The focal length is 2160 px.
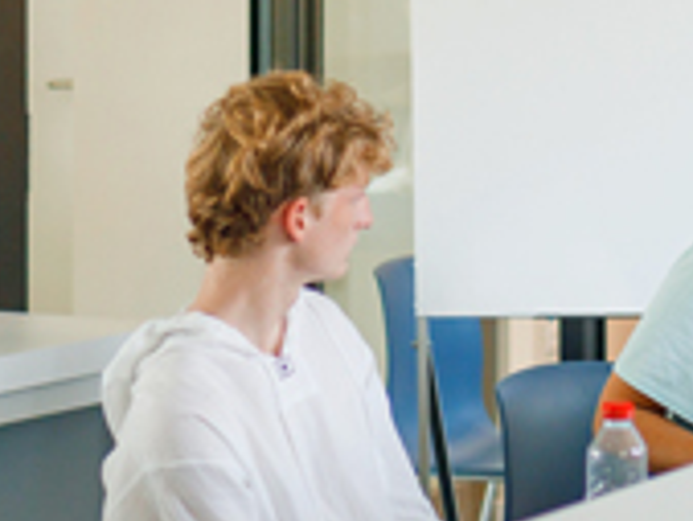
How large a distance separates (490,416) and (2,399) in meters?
1.53

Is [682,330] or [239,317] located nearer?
[239,317]

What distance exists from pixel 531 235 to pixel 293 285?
1.50 meters

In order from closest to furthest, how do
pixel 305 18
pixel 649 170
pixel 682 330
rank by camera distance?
pixel 682 330 < pixel 649 170 < pixel 305 18

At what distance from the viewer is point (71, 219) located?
609 cm

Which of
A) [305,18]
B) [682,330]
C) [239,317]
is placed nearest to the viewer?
[239,317]

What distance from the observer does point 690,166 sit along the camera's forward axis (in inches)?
163

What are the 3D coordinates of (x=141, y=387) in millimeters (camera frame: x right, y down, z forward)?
(-241, 150, 2560)

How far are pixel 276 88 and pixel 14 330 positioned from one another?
5.32 feet

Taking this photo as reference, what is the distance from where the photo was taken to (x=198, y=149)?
2781 millimetres

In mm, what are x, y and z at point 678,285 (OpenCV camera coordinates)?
(517, 38, 3338)

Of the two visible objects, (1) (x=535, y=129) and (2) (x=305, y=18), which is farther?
(2) (x=305, y=18)

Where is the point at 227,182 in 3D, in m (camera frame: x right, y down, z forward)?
(-0.15, -0.10, 2.72)

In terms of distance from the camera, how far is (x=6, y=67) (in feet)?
15.9

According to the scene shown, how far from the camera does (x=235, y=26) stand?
5.76 metres

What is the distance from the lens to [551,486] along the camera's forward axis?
342 centimetres

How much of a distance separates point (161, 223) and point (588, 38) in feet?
6.96

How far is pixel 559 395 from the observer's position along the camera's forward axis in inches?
136

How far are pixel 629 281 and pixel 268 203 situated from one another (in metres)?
1.58

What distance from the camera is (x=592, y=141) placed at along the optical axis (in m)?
4.15

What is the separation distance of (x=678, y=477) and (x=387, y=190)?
3540 millimetres

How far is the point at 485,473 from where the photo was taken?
437cm

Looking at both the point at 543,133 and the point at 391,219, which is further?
the point at 391,219
